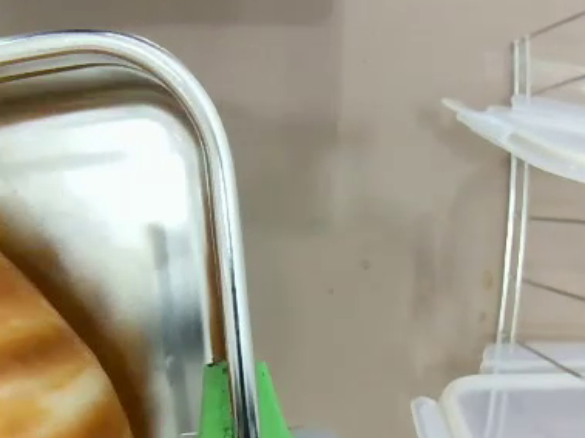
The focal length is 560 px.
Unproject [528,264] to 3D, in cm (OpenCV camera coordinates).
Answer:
(14.7, 2.6, 32.6)

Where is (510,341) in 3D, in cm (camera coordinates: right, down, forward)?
(13.6, 7.4, 32.5)

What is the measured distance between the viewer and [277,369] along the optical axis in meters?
0.328

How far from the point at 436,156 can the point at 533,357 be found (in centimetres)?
14.0

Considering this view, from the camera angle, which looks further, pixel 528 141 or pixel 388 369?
pixel 388 369

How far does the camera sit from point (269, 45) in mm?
332

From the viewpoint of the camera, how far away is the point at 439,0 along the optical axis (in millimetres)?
328

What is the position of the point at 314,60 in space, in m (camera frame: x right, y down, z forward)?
(0.014, -0.096, 0.331)

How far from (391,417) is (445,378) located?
0.041m

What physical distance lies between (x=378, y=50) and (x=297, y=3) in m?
0.058

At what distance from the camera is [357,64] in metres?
0.330

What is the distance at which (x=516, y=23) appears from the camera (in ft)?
1.069

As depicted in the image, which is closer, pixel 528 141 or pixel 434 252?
pixel 528 141

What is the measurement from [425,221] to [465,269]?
3.8 centimetres

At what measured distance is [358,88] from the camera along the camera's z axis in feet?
1.081

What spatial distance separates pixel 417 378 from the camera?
0.325 m

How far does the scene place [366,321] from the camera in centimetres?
32.7

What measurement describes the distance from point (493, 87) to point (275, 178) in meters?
0.146

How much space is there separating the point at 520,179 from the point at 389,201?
8.5 centimetres

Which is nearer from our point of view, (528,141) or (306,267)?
(528,141)

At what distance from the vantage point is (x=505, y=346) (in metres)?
0.325
